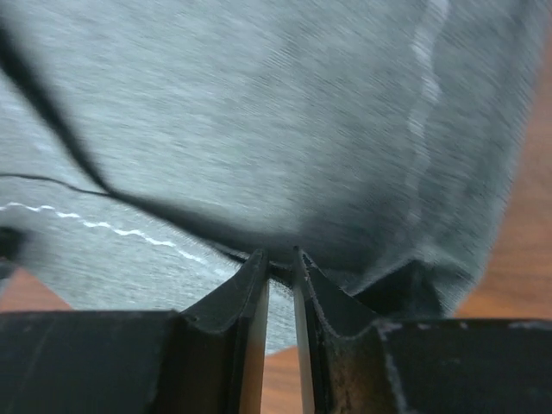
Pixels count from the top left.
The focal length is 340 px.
Operator: Tell me how far into the scene pixel (x=162, y=132) sits, measured from the camera.
[1] 9 cm [2] 15 cm
Robot: 2
Operator: Tell me how far into the scene pixel (x=30, y=233) sits, measured from the camera.
[1] 49 cm [2] 23 cm [3] 34 cm
Robot: 2
Operator: Tell me how far into the scene pixel (x=418, y=269) sits, measured from the camera.
[1] 14 cm [2] 27 cm
Robot: 1
Operator: Tell me how far into the scene pixel (x=232, y=273) sits, measured from the camera.
[1] 36 cm [2] 19 cm
Robot: 2
Operator: Tell me how far into the scene pixel (x=392, y=37) sits, measured from the camera.
[1] 7 cm [2] 10 cm
Robot: 2
Operator: Tell me how far into the scene pixel (x=345, y=218) sits, measured from the camera.
[1] 7 cm [2] 21 cm [3] 14 cm [4] 10 cm
Robot: 3
Operator: What is the depth value of pixel (x=59, y=372)?
[1] 3 cm [2] 1 cm
Robot: 1
